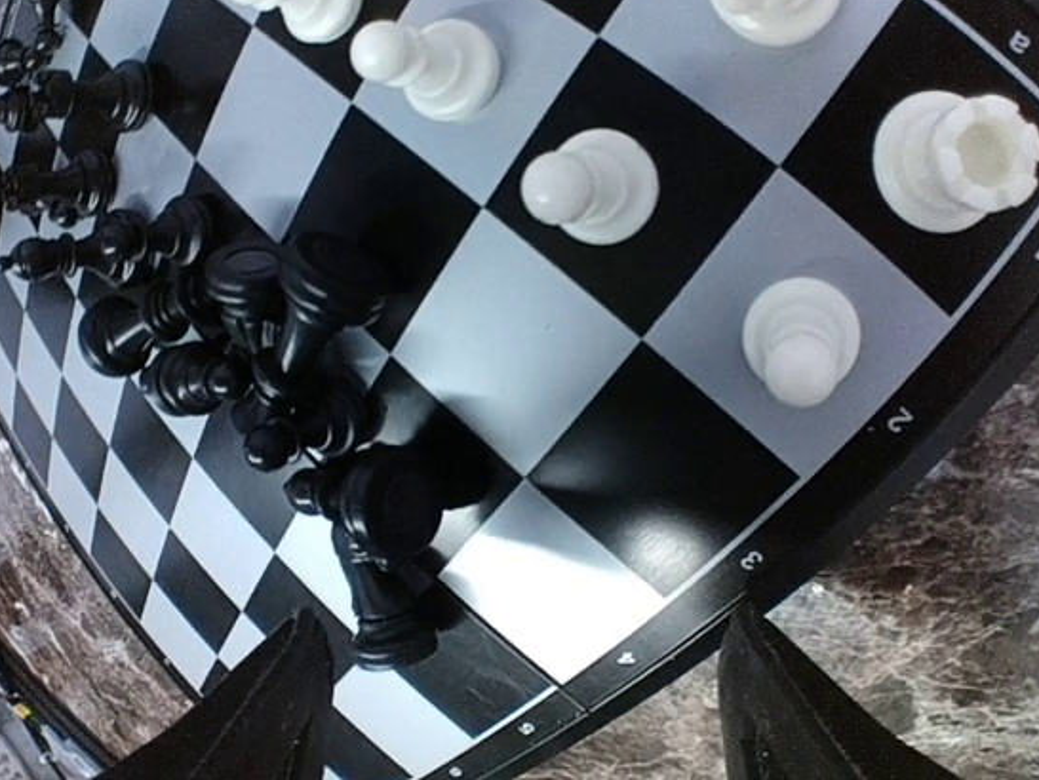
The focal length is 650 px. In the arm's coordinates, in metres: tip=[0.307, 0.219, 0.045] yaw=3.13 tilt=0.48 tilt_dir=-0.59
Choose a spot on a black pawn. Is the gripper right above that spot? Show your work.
Black pawn: at (191, 379)
Where the gripper would land: (575, 584)
Error right in the picture ≈ -0.075 m
Error up in the picture ≈ 0.035 m
Picture right, in the arm's axes = (cos(yaw), sin(yaw)) = (cos(3.13), sin(3.13)) = (-1.000, 0.012)
Picture up, in the arm's axes = (-sin(yaw), cos(yaw)) = (-0.012, -1.000)
Move = error right × picture right + error up × picture up = -0.075 × (-1.000, 0.012) + 0.035 × (-0.012, -1.000) = (0.075, -0.036) m
Goal = tip + move = (0.307, 0.219) + (0.075, -0.036) = (0.382, 0.183) m
Length of the move = √(0.075² + (-0.036)²) = 0.083 m
Lined up (within 0.02 m)? 0.083 ≥ 0.02, so no
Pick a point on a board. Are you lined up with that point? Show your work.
Board: at (571, 381)
Where the gripper would land: (575, 584)
Error right in the picture ≈ 0.000 m
Error up in the picture ≈ 0.039 m
Picture right, in the arm's axes = (cos(yaw), sin(yaw)) = (cos(3.13), sin(3.13)) = (-1.000, 0.012)
Picture up, in the arm's axes = (-sin(yaw), cos(yaw)) = (-0.012, -1.000)
Move = error right × picture right + error up × picture up = 0.000 × (-1.000, 0.012) + 0.039 × (-0.012, -1.000) = (0.000, -0.039) m
Goal = tip + move = (0.307, 0.219) + (0.000, -0.039) = (0.307, 0.180) m
Length of the move = √(0.000² + (-0.039)²) = 0.039 m
Lined up (within 0.02 m)? 0.039 ≥ 0.02, so no
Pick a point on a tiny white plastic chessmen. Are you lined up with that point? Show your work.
Tiny white plastic chessmen: at (800, 328)
Where the gripper would land: (575, 584)
Error right in the picture ≈ 0.035 m
Error up in the picture ≈ 0.051 m
Picture right, in the arm's axes = (cos(yaw), sin(yaw)) = (cos(3.13), sin(3.13)) = (-1.000, 0.012)
Picture up, in the arm's axes = (-sin(yaw), cos(yaw)) = (-0.012, -1.000)
Move = error right × picture right + error up × picture up = 0.035 × (-1.000, 0.012) + 0.051 × (-0.012, -1.000) = (-0.036, -0.051) m
Goal = tip + move = (0.307, 0.219) + (-0.036, -0.051) = (0.271, 0.168) m
Length of the move = √((-0.036)² + (-0.051)²) = 0.062 m
Lined up (within 0.02 m)? 0.062 ≥ 0.02, so no
